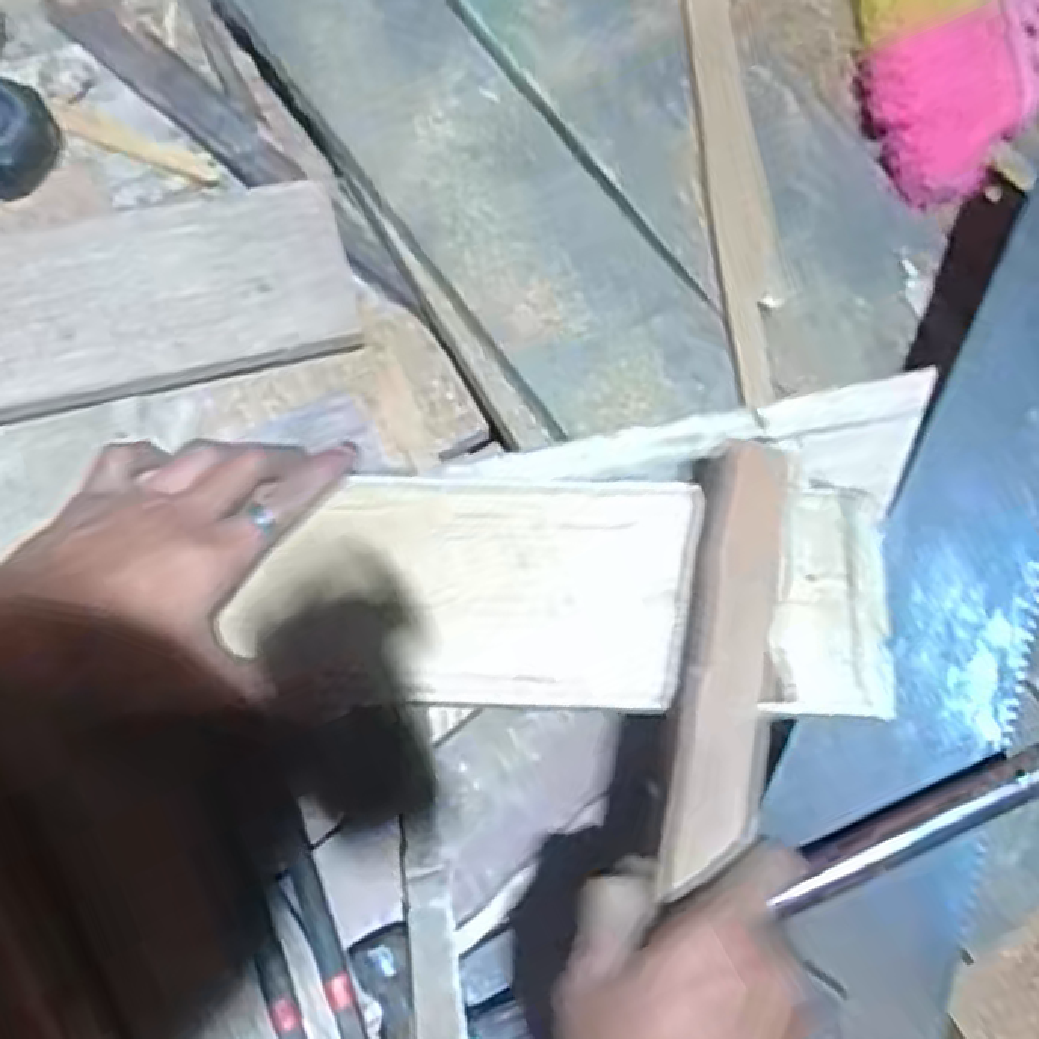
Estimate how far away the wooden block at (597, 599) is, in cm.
48.0
